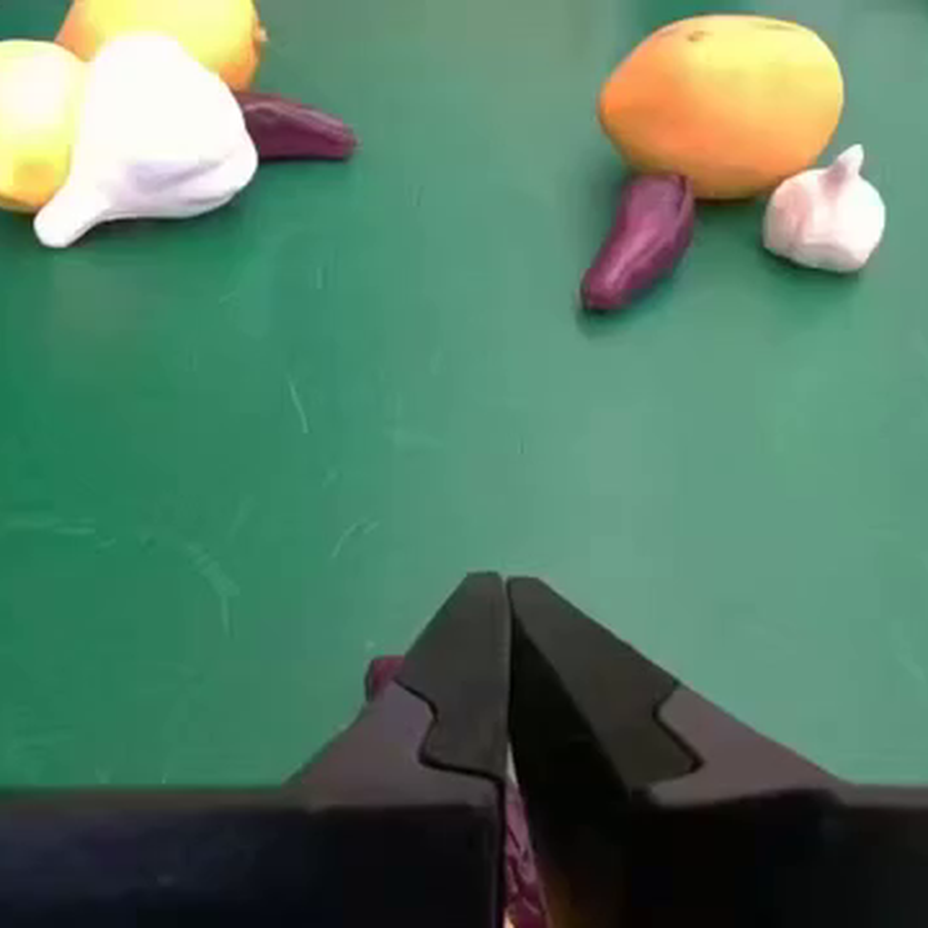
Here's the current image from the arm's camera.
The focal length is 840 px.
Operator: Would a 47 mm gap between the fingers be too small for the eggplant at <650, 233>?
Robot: no
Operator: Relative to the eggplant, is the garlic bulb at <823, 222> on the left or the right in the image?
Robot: right
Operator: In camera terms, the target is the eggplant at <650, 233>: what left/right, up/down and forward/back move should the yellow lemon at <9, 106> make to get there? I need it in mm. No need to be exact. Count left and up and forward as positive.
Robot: -196, -41, -6
